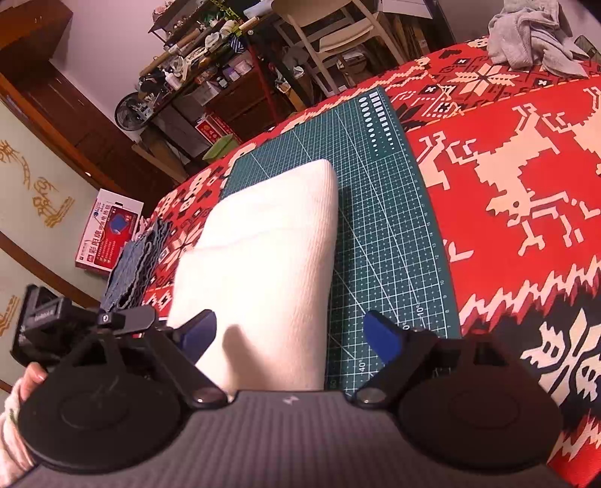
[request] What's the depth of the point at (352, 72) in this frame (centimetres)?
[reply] About 132.6 centimetres.
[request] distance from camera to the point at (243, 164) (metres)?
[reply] About 0.482 metres.
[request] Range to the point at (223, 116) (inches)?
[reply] About 70.0 inches.
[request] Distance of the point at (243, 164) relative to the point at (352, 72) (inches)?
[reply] About 49.7 inches.
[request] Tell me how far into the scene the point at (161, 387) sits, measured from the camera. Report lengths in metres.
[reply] About 0.054 metres.
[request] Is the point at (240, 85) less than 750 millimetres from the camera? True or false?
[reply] False.
